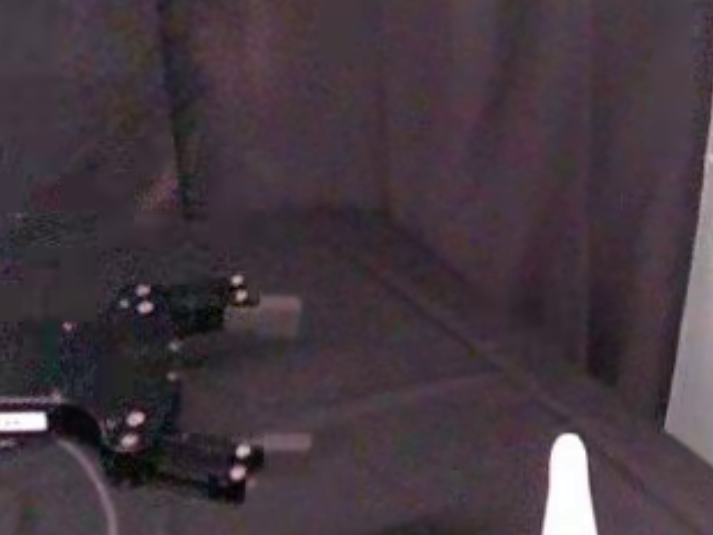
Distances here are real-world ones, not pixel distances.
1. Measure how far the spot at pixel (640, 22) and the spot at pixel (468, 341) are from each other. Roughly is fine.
~37 cm
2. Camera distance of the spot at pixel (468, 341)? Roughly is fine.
~66 cm
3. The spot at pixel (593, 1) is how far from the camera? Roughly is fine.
~82 cm
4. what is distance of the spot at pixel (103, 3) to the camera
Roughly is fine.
~78 cm
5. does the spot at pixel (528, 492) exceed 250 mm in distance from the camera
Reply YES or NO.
YES
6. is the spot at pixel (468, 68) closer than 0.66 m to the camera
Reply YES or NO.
NO
